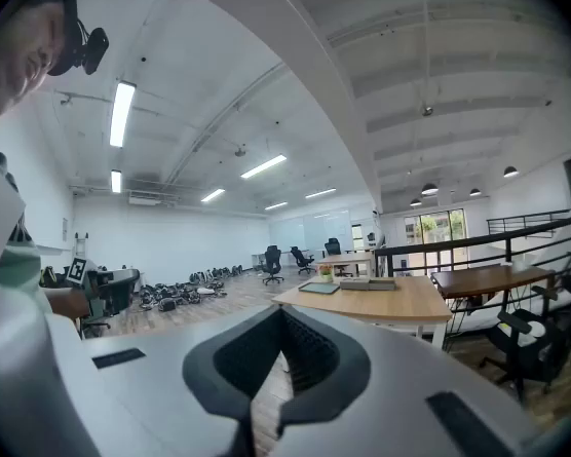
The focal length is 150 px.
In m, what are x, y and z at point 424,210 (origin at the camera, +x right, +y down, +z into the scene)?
(7.036, -0.958, 6.303)

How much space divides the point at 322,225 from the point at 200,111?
5.667 metres

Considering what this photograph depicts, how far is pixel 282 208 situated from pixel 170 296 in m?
5.762

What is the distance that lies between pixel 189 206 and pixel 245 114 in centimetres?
393.6

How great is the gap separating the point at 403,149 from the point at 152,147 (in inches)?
264.44

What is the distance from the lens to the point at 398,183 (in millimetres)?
6046

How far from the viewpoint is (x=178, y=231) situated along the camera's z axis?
16.128 feet

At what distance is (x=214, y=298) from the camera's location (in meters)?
3.428

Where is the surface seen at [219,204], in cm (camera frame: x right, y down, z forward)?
(-275.8, -99.2, 613.7)

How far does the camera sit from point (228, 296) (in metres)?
3.527

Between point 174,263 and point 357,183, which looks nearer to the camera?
point 174,263

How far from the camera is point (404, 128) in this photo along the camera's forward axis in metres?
3.015

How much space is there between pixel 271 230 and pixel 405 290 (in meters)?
6.838

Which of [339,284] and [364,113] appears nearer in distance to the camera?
[339,284]

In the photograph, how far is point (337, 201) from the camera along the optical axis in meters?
6.336

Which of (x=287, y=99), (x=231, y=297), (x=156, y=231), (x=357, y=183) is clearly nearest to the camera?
(x=287, y=99)

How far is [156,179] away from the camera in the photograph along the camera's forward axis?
379.7cm

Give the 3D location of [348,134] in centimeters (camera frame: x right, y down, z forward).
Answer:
(60.4, -90.6, 130.0)

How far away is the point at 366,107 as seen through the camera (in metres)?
2.479

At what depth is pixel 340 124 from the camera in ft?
3.831

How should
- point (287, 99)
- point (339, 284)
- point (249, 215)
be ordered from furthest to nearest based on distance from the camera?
1. point (249, 215)
2. point (287, 99)
3. point (339, 284)

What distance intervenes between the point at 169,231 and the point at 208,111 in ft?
14.150

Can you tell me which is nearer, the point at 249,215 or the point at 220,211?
the point at 220,211
